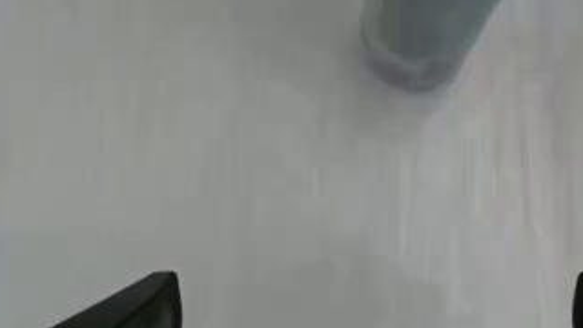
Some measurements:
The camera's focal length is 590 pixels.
Prompt: How far away from the viewer does the point at <110, 274> sit? In mm, please. Tell me briefly.
Response: 310 mm from the camera.

Prompt: Estimate depth: the point at <70, 53>. In mm, please. Answer in a sentence.
Response: I'd estimate 335 mm.

Prompt: What's the depth to the point at <225, 115>? In mm, please. Tell me briefly.
Response: Somewhere near 321 mm.

Prompt: So how far away from us is the point at <28, 279> in this picture? In mm, please. Tell me briefly.
Response: Around 314 mm.

Prompt: So how far away from us is the point at <416, 272> in this picture? In mm, please. Tell me briefly.
Response: About 296 mm from the camera.

